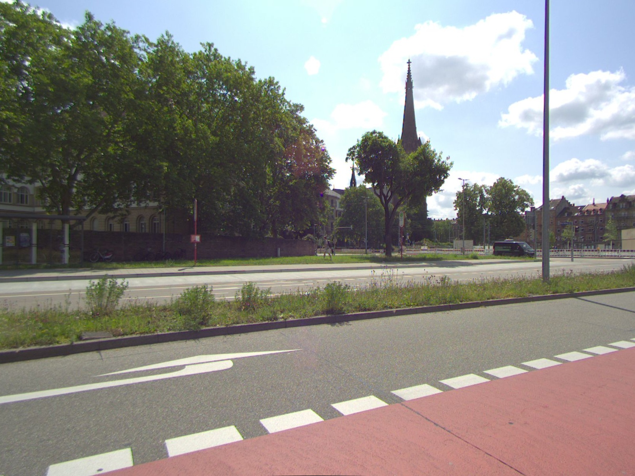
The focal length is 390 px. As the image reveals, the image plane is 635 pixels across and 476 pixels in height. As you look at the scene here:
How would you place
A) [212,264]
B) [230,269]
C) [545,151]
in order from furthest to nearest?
[212,264] → [230,269] → [545,151]

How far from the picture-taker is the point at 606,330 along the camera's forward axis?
21.6ft

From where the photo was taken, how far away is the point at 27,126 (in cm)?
2086

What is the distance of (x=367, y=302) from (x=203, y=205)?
2957cm

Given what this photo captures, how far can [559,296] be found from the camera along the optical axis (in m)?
10.3

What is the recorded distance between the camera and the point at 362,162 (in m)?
34.4

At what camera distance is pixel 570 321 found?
288 inches

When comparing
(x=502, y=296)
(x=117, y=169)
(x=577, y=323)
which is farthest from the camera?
(x=117, y=169)

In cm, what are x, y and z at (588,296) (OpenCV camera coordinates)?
(735, 151, 1054)

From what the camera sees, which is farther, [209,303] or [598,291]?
[598,291]

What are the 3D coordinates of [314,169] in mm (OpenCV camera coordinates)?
(-331, -8075, 47990)

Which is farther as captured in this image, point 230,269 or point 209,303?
point 230,269

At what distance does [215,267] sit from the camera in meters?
19.9

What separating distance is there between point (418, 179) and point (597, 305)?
82.1ft

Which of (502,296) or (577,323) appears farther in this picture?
(502,296)

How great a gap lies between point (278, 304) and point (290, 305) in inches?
10.2

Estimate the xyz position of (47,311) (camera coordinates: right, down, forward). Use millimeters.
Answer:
(-4141, 1090, 6002)

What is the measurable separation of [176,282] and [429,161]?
24.7 metres

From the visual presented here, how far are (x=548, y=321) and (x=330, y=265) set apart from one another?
15843 millimetres

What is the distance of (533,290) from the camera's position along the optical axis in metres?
10.5

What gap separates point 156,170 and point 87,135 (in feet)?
14.9

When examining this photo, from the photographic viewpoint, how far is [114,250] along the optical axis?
100 feet

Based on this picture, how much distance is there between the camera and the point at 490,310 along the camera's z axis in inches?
320
